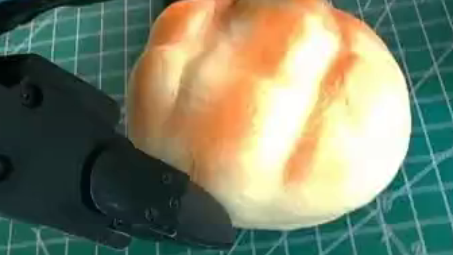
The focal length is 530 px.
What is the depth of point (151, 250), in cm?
16.4
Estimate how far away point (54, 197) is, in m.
0.085
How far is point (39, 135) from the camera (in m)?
0.084
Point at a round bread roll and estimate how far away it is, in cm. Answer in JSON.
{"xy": [264, 93], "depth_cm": 13.3}
